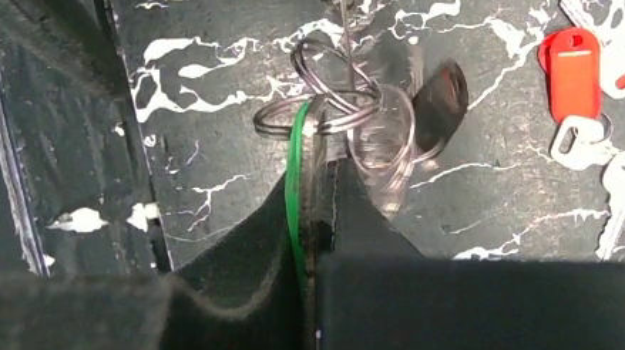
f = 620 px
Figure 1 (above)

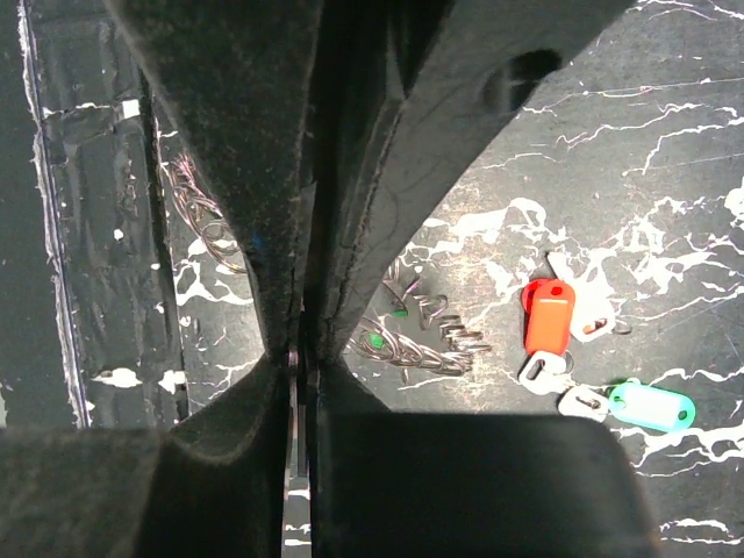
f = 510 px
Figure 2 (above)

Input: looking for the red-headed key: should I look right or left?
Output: right
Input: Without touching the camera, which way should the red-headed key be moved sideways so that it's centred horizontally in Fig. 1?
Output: left
